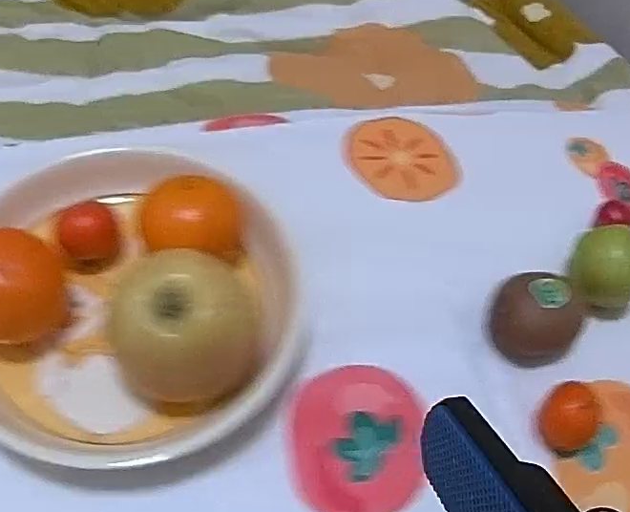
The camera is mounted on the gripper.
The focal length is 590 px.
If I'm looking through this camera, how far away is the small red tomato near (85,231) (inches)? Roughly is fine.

12 inches

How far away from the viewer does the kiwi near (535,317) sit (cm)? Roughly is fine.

30 centimetres

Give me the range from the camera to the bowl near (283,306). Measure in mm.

297 millimetres

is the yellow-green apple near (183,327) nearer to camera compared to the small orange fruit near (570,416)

yes

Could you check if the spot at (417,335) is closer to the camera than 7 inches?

no

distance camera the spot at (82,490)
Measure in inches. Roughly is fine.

10 inches

